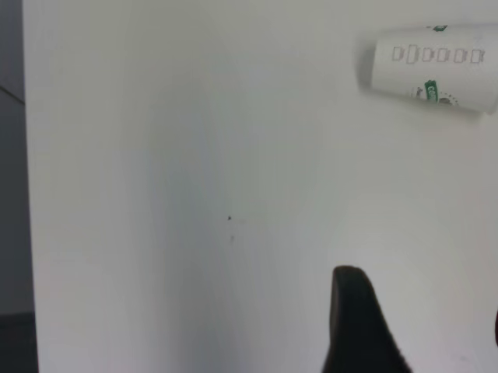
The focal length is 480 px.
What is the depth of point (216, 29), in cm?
56.3
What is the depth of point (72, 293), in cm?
51.1
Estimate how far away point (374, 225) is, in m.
0.50
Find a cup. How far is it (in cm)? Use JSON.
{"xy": [432, 68], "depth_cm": 45.6}
